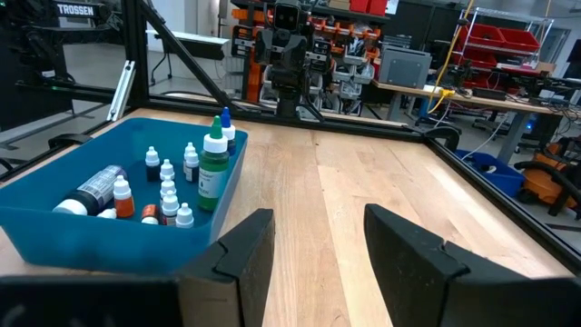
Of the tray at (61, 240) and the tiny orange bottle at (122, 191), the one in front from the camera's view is the tray.
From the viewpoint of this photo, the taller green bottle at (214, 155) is 34.3 cm away.
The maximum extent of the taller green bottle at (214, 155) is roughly 11.7 cm.
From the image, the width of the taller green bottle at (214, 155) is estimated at 3.3 cm.
